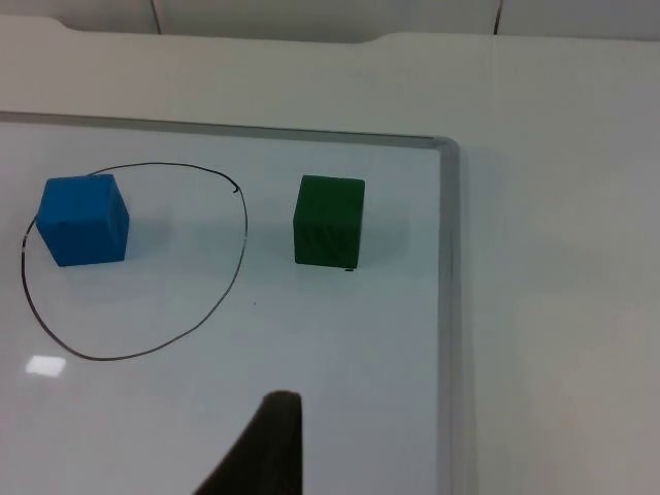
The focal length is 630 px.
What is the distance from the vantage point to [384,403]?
40.9 cm

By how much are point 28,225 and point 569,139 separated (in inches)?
19.02

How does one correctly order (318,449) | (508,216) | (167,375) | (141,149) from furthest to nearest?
(141,149)
(508,216)
(167,375)
(318,449)

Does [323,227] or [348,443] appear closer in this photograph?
[348,443]

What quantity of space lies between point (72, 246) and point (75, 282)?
2.8 cm

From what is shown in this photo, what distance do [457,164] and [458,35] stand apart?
0.743 ft

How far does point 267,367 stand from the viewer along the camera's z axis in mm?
428

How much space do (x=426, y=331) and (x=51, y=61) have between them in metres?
0.520

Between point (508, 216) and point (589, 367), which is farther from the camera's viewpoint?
point (508, 216)

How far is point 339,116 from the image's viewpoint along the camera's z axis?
0.619 meters

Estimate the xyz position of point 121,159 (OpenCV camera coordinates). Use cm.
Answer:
(-18.9, -9.7, 57.5)

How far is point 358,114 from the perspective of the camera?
62.0 centimetres

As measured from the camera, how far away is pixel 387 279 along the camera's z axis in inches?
18.81

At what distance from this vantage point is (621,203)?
53.4 cm

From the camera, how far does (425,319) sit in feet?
1.486

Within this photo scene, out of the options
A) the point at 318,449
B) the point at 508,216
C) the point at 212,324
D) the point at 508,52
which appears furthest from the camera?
the point at 508,52

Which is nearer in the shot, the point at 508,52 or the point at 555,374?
the point at 555,374

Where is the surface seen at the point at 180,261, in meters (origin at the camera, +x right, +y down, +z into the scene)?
(-0.116, -0.003, 0.493)

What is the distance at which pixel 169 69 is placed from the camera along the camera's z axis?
2.220 feet

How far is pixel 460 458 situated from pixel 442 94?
388mm

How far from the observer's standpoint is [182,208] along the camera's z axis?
532 millimetres

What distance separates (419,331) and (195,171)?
25.4 centimetres

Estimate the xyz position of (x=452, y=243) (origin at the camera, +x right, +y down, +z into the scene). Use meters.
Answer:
(0.099, -0.017, 0.503)
